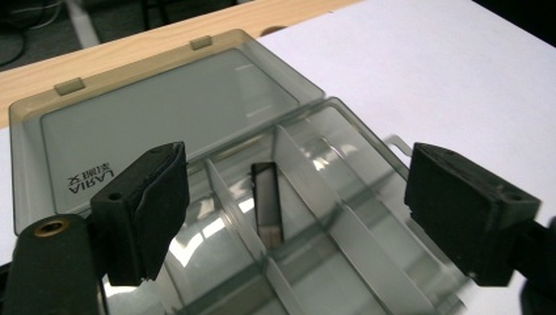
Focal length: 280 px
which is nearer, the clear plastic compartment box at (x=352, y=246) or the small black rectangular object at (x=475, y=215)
The small black rectangular object
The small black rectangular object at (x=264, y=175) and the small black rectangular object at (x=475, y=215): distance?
12.7 cm
